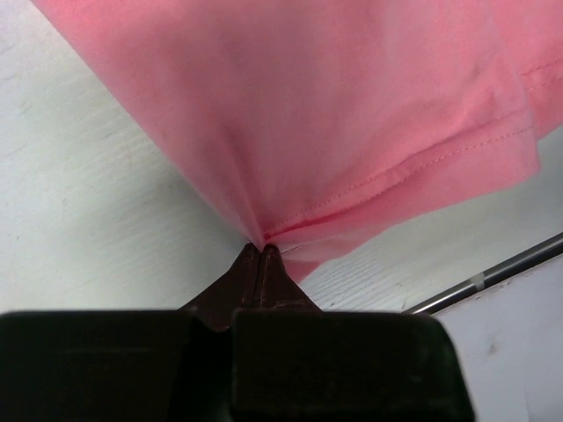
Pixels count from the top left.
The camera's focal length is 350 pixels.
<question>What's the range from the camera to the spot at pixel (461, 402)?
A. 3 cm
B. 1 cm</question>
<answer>A. 3 cm</answer>
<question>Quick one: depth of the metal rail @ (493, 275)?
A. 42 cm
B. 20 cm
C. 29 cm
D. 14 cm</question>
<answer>B. 20 cm</answer>
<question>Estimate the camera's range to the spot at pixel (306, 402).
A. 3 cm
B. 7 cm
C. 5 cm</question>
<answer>A. 3 cm</answer>
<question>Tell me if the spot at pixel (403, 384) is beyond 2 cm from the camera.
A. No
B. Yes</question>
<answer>B. Yes</answer>
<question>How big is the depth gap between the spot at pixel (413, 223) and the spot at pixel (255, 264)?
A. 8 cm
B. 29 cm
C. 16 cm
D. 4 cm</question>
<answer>D. 4 cm</answer>
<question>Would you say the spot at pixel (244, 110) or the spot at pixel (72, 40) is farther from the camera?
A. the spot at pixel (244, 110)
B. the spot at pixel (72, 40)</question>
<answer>A. the spot at pixel (244, 110)</answer>
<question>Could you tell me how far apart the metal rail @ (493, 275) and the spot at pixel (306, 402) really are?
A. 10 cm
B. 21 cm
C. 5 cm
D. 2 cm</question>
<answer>B. 21 cm</answer>
